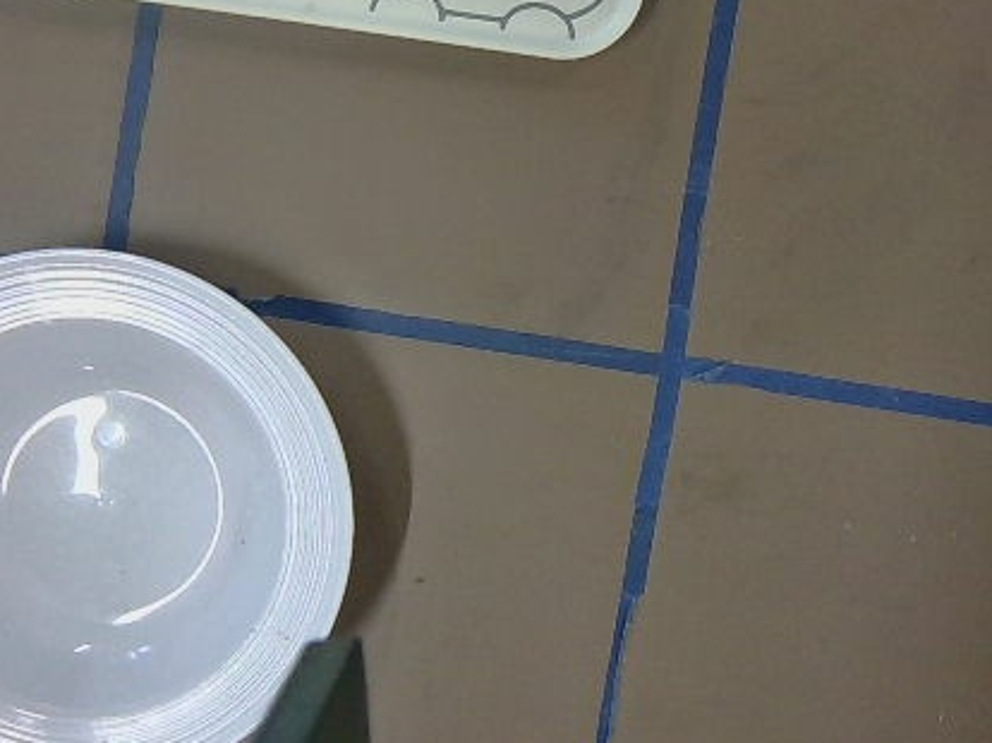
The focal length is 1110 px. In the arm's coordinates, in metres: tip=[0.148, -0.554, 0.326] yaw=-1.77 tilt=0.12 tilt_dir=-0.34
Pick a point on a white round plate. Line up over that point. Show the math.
White round plate: at (97, 482)
Going straight down, the gripper lands at: (635, 407)
Error right in the picture ≈ -0.233 m
Error up in the picture ≈ -0.029 m
Picture right, in the arm's axes = (cos(yaw), sin(yaw)) = (cos(-1.77), sin(-1.77)) = (-0.198, -0.980)
Picture up, in the arm's axes = (-sin(yaw), cos(yaw)) = (0.980, -0.198)
Move = error right · picture right + error up · picture up = -0.233 · (-0.198, -0.980) + (-0.029) · (0.980, -0.198) = (0.018, 0.234) m
Target = tip + move = (0.148, -0.554) + (0.018, 0.234) = (0.166, -0.320) m
Distance to move = √(0.018² + 0.234²) = 0.235 m
Lined up before moving (within 0.02 m)? 0.235 ≥ 0.02, so no
